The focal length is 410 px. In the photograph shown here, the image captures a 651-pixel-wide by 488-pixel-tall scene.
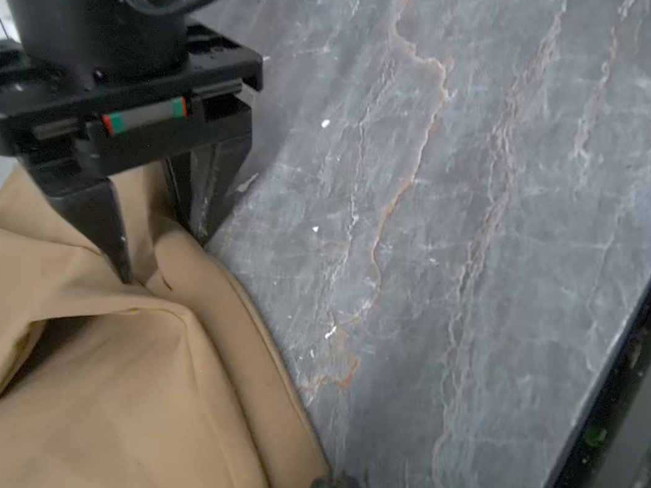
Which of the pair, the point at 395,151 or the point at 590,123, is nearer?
the point at 590,123

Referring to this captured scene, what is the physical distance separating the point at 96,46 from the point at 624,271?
186 millimetres

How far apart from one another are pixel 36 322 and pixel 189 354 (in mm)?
98

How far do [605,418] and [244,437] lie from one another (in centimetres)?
12.8

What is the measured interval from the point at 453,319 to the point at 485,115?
0.279 feet

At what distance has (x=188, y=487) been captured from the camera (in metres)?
0.17

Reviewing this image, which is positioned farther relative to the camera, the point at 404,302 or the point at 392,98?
the point at 392,98

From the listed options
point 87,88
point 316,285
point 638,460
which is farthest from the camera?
point 316,285

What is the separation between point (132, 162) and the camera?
0.531 ft

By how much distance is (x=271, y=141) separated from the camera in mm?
234

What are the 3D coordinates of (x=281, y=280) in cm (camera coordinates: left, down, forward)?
(2.0, 1.7, 19.6)

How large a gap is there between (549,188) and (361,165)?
82 millimetres

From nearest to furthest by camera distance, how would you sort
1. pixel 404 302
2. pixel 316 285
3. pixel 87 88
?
pixel 87 88
pixel 404 302
pixel 316 285

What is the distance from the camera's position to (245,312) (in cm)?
19.4

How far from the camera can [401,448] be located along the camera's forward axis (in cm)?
14.7

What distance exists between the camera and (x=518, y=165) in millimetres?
164

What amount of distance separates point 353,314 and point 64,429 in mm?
164

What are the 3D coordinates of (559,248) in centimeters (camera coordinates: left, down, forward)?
(-8.4, 0.2, 14.7)

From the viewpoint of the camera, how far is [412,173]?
0.18 meters

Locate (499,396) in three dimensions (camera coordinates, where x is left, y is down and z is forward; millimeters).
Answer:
(-60, 49, 139)

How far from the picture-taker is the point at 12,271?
269mm

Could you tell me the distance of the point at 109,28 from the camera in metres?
0.14

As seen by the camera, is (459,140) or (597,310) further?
(459,140)
